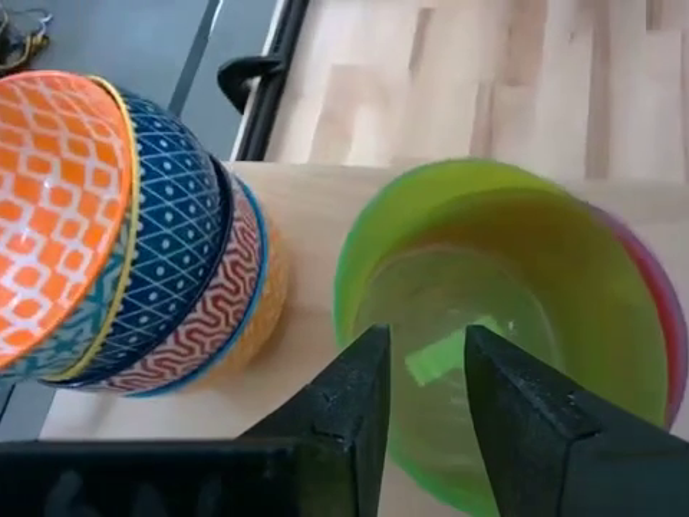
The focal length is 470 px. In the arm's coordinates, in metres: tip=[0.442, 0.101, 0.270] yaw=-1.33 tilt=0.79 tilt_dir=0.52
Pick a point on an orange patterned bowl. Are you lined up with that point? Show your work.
Orange patterned bowl: pixel (22, 216)
Spot straight below the gripper: (499, 424)
Offset right in the image ~ -0.192 m
Offset up in the image ~ 0.079 m
Image right, in the arm's axes = (cos(yaw), sin(yaw)) = (cos(-1.33), sin(-1.33)) = (0.238, -0.971)
Image up, in the arm's axes = (-sin(yaw), cos(yaw)) = (0.971, 0.238)
Move = offset right * image right + offset up * image up = -0.192 * (0.238, -0.971) + 0.079 * (0.971, 0.238) = (0.031, 0.205) m
Target = tip + move = (0.442, 0.101) + (0.031, 0.205) = (0.473, 0.306) m
Length of the move = sqrt(0.031**2 + 0.205**2) = 0.207 m
Lined up (within 0.02 m)? 0.207 >= 0.02, so no
